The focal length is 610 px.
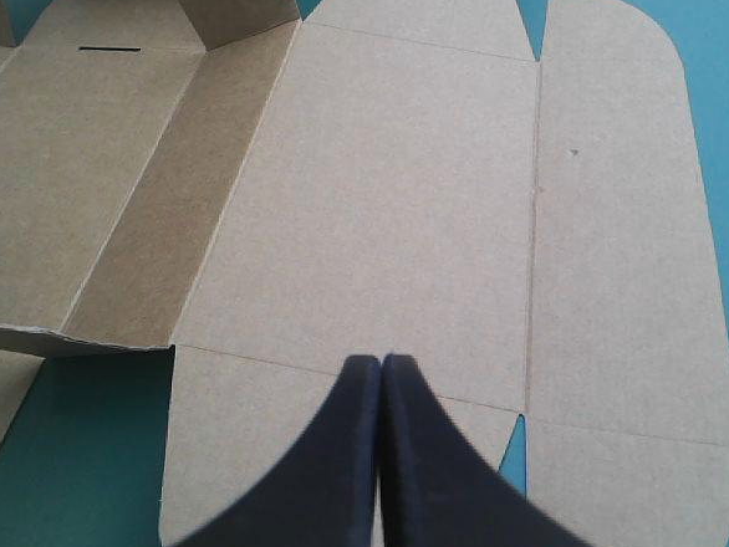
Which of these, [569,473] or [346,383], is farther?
[569,473]

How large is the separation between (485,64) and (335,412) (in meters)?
0.347

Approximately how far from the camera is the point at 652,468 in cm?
26.6

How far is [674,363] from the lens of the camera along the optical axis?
0.946ft

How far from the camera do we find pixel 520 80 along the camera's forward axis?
38.5 centimetres

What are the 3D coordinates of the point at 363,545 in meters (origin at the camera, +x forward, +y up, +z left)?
(0.065, -0.028, 0.000)

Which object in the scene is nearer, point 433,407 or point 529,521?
point 529,521

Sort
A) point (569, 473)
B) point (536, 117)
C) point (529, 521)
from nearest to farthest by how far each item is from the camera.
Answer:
point (529, 521) → point (569, 473) → point (536, 117)

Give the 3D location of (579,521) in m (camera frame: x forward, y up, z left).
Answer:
(0.257, -0.101, -0.087)

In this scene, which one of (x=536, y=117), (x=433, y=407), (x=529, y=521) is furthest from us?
(x=536, y=117)

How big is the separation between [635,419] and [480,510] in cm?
23.4

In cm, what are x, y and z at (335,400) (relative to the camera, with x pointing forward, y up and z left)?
(9.9, -2.0, 0.5)

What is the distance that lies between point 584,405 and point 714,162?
173 millimetres

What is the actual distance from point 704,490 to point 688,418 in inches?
1.19

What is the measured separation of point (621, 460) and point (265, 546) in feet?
0.798

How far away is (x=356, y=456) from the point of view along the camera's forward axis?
84 millimetres

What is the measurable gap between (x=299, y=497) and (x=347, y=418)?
0.070ft

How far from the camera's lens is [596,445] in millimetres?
272

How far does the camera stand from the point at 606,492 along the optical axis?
262 mm

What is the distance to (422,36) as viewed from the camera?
410mm

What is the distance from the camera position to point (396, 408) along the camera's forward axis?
97 millimetres

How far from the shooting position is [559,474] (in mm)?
266

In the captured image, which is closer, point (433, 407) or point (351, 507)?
point (351, 507)
